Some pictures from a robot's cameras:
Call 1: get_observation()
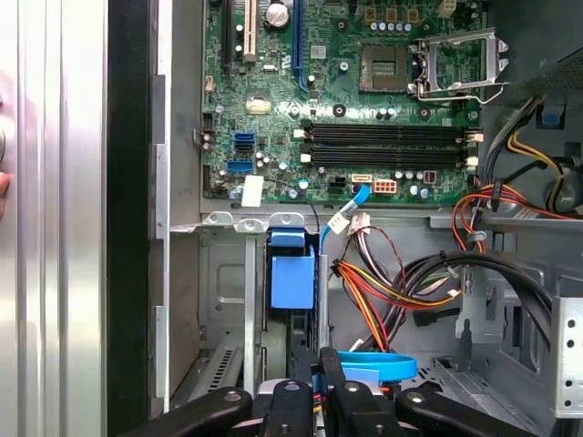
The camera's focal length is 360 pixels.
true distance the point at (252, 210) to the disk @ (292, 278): 0.151 m
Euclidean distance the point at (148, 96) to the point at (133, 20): 0.034 m
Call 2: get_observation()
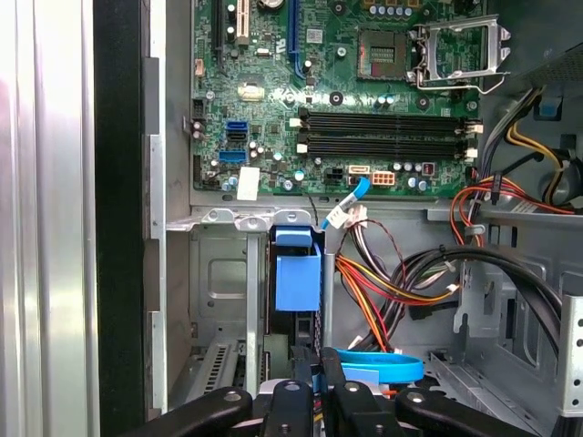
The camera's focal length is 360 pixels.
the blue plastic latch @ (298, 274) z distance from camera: 0.169 m
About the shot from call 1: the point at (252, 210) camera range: 0.321 m
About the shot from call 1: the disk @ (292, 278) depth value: 0.180 m
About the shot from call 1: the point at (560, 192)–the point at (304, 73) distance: 0.254 m
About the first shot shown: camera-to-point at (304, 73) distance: 0.315 m
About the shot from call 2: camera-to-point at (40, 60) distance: 0.304 m
